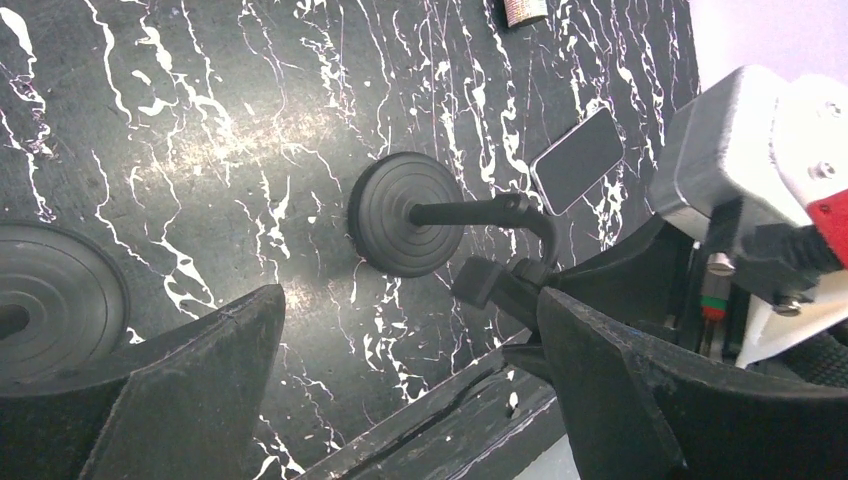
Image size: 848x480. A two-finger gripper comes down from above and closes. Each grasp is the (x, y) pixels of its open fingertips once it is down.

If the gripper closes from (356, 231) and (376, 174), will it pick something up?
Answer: No

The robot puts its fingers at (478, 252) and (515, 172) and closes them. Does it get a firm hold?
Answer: Yes

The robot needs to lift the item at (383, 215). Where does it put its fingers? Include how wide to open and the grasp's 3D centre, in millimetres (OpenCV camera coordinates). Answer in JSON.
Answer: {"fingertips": [[497, 261], [518, 186]], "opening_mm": 53, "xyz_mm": [62, -14, 290]}

